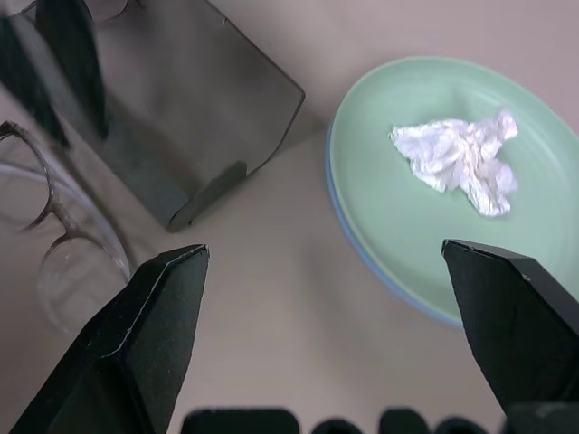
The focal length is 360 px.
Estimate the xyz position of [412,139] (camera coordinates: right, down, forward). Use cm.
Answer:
(8.3, -5.0, 23.2)

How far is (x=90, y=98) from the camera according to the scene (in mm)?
141

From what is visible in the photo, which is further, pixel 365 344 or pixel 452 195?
pixel 452 195

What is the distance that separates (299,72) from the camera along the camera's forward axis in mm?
246

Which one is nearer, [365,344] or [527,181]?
[365,344]

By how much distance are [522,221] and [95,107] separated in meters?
0.25

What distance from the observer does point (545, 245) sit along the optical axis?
0.22m

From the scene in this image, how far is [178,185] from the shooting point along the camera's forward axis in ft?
0.57

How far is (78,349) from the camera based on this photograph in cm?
5.7

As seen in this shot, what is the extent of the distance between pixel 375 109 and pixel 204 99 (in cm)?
11.0

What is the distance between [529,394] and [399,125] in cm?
19.9

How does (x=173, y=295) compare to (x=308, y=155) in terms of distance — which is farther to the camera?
(x=308, y=155)

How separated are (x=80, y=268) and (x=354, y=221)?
0.470 ft

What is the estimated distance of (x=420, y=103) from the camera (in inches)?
9.58

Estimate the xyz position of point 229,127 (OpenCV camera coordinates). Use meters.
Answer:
(-0.034, -0.055, 0.220)

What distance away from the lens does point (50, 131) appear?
0.14 meters

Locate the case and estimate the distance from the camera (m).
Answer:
[195,117], 0.218 m

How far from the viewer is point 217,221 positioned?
201 mm
